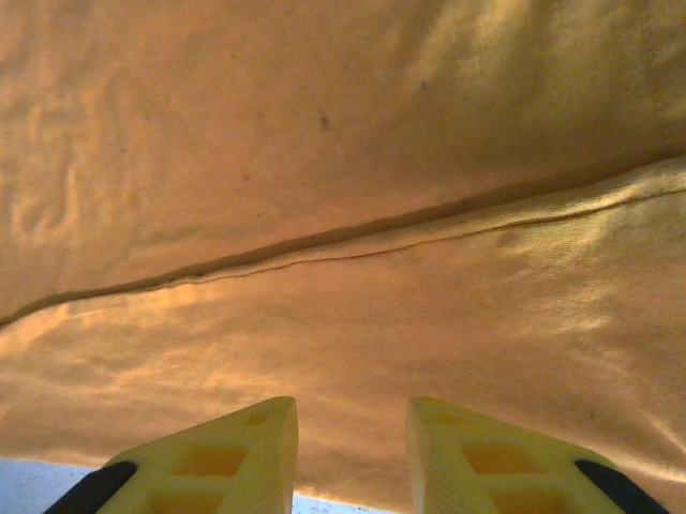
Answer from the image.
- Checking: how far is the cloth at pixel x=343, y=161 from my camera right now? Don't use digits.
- One hundred thirty-seven millimetres.
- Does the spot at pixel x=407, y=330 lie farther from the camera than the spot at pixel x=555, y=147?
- Yes.
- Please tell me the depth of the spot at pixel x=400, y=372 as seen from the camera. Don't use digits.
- One hundred fifty-six millimetres.
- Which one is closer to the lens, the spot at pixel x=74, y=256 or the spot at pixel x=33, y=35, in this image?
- The spot at pixel x=33, y=35.
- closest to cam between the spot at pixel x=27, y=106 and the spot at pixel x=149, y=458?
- The spot at pixel x=149, y=458.
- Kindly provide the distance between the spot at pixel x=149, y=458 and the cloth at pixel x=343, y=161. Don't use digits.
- One hundred one millimetres.
